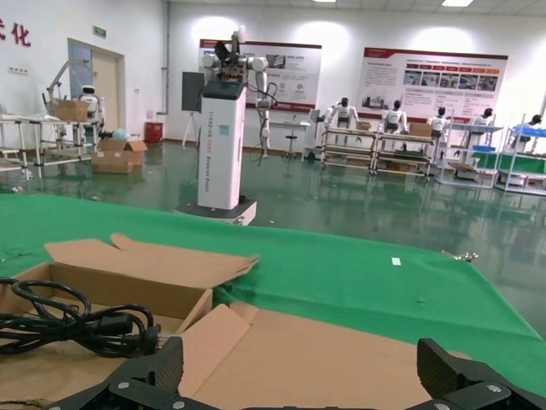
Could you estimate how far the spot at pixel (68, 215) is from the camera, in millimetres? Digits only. 824
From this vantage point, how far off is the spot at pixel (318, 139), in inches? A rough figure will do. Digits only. 256
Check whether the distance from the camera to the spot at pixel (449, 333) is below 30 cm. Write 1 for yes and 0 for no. 0
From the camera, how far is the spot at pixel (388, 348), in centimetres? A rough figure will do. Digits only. 42
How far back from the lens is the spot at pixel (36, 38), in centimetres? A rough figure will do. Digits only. 487
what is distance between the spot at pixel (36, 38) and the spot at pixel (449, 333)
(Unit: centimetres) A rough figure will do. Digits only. 637
